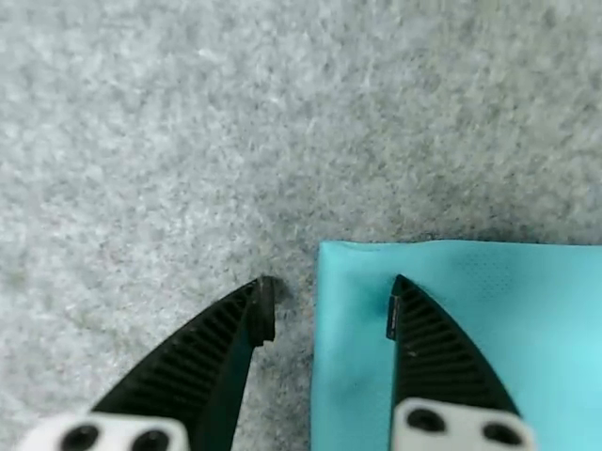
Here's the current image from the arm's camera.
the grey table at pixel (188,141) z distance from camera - 10.8 centimetres.
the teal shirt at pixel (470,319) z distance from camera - 12.2 centimetres.
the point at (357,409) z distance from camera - 12.7 centimetres.
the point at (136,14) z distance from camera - 9.8 centimetres.
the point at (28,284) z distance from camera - 11.8 centimetres.
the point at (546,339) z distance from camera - 12.5 centimetres.
